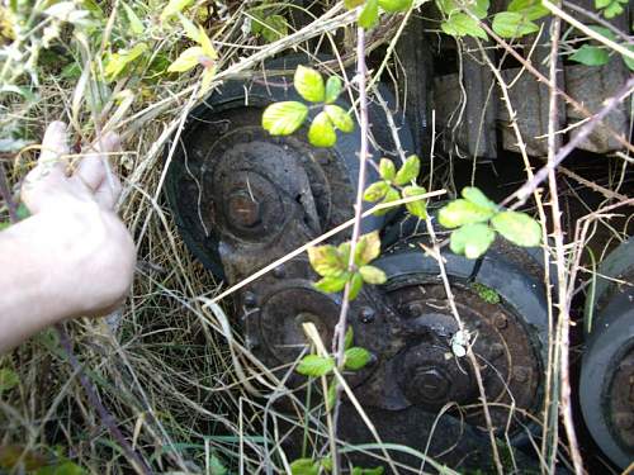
The estimated depth of the green leaf seen at x=463, y=214 from the camera is 3.2 ft.
The front-to-back separation from pixel x=51, y=251 back to pixel x=495, y=137 is 1.5 ft.
The camera sees the central bolt seen at x=430, y=384 at a depth of 4.4 ft.
Looking through the camera, pixel x=147, y=392 is about 4.8 ft away.
